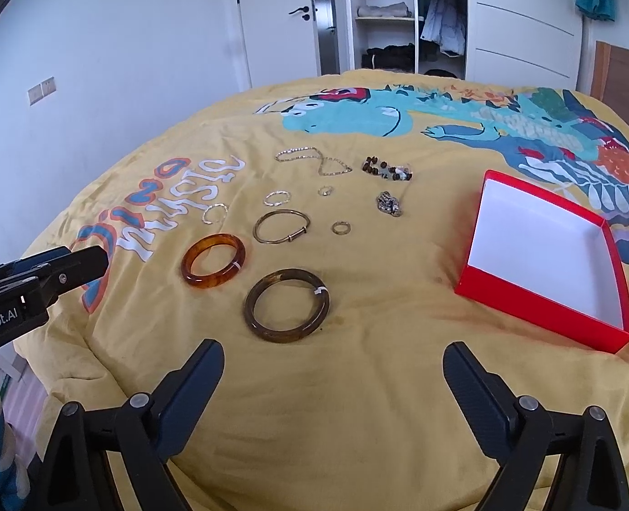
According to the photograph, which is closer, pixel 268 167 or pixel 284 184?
pixel 284 184

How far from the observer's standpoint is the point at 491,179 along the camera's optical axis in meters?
0.32

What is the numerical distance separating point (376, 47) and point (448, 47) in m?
0.56

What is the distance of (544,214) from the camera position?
0.29 meters

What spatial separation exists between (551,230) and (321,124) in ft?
1.66

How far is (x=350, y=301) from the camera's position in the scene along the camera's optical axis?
24.3 cm

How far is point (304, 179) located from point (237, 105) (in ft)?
2.24

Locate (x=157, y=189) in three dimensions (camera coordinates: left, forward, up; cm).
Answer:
(29.5, 45.6, 12.4)

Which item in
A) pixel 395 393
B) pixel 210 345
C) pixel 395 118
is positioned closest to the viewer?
pixel 210 345

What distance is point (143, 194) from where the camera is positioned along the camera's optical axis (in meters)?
0.46

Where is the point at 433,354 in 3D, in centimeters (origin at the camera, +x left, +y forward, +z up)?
(-9.1, 19.3, -7.7)

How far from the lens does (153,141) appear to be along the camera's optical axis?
0.79 metres

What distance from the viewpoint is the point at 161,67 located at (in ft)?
4.47

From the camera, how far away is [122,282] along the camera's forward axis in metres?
0.28

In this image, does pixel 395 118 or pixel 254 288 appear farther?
pixel 395 118

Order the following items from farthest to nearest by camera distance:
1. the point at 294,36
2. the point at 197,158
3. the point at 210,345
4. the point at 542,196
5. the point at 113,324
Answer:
the point at 294,36, the point at 197,158, the point at 542,196, the point at 113,324, the point at 210,345

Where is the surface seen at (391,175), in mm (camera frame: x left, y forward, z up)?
(-114, 398, 120)

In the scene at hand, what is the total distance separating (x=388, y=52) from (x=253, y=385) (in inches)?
72.69

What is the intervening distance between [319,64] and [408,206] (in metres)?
1.82

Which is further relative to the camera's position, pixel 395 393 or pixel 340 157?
pixel 340 157

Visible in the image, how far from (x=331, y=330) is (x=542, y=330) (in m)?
0.19

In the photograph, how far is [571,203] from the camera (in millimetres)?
257

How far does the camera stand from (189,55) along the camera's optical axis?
5.065 feet
